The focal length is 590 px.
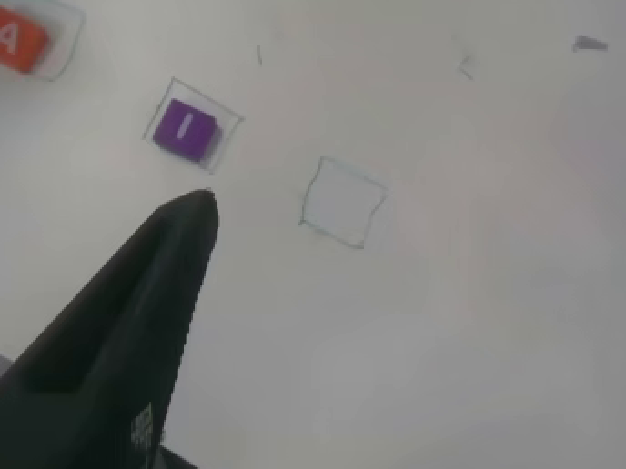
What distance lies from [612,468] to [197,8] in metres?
0.437

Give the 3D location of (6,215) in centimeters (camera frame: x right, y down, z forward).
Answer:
(-18.6, -1.2, 38.9)

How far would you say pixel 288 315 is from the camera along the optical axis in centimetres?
39.7

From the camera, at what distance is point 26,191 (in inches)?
15.40

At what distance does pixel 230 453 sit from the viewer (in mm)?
385

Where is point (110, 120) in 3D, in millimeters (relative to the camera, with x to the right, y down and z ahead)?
(-128, -73, 400)

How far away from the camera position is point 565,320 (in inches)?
16.20

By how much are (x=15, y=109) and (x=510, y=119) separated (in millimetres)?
333

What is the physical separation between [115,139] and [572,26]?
344 mm

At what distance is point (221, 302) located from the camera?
15.51 inches

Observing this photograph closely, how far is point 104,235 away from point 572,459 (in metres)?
0.354

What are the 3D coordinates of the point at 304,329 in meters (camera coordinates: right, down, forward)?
(-0.004, 0.063, 0.397)

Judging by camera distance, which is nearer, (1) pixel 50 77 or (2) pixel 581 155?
(1) pixel 50 77

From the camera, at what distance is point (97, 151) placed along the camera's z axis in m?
0.397

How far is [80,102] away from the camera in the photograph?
0.400 m

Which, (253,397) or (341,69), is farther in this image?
(341,69)

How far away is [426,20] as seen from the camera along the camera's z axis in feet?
1.402

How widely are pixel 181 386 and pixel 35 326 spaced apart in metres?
0.095

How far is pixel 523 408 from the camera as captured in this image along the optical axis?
15.81 inches
